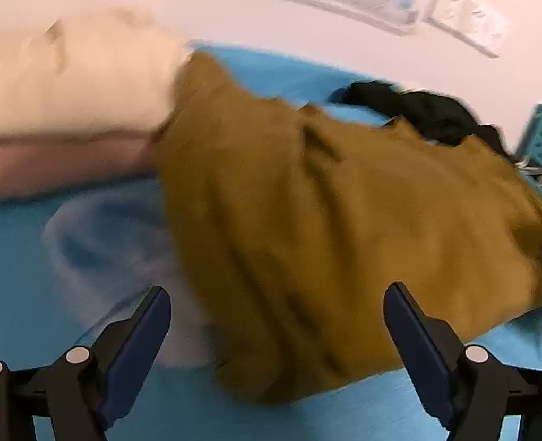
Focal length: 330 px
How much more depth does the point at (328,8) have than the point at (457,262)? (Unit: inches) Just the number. 8.7
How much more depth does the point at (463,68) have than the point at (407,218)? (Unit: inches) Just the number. 13.2
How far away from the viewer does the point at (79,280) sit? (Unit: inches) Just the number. 6.2
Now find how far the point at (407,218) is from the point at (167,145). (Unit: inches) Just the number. 6.6
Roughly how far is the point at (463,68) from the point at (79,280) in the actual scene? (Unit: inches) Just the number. 28.3
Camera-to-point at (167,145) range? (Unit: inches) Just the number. 8.2
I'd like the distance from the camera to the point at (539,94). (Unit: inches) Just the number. 25.8
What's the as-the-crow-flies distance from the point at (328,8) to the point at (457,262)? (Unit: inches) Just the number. 16.1
